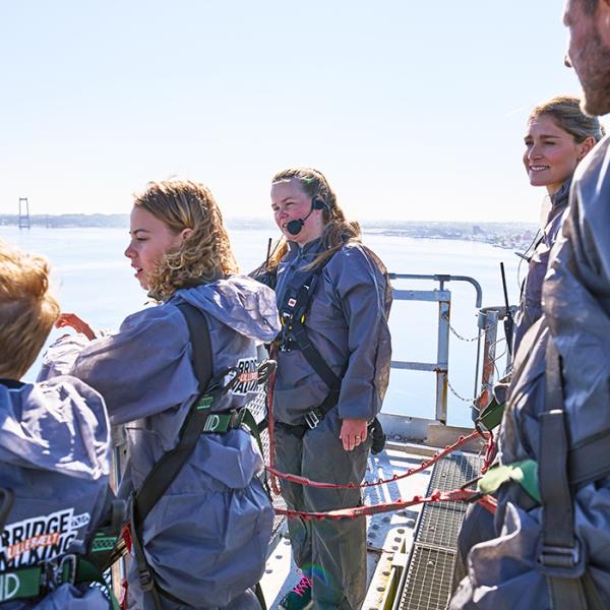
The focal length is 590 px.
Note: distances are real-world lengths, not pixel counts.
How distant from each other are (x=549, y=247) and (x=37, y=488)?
66.2 inches

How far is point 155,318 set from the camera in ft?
5.54

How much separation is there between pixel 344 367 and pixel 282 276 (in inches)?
25.3

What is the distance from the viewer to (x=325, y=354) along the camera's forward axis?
294 centimetres

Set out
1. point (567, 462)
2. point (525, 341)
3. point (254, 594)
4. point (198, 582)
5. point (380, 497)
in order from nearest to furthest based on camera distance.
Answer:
point (567, 462) → point (525, 341) → point (198, 582) → point (254, 594) → point (380, 497)

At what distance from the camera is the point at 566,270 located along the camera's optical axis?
1.04 meters

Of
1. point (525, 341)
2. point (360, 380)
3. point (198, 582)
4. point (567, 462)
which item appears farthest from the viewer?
point (360, 380)

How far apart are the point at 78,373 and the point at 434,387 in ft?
13.0

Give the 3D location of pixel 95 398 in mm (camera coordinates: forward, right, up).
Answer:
(1416, -508, -225)

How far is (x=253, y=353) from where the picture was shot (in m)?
2.05

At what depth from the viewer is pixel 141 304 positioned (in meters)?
2.01

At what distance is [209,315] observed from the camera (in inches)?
71.8

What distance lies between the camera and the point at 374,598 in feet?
9.58

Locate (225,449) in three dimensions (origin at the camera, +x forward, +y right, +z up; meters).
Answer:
(1.81, -0.25, -0.45)

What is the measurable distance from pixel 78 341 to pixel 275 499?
228 cm

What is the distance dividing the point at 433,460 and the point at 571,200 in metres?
1.89

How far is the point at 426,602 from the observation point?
2.45 meters

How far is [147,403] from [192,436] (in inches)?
7.6

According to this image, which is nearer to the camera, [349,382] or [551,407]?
[551,407]

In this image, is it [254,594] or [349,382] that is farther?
[349,382]

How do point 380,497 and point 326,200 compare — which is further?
point 380,497

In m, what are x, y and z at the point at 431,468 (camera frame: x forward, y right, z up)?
(4.26, 0.92, -1.19)

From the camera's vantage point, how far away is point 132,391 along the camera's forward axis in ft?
5.42
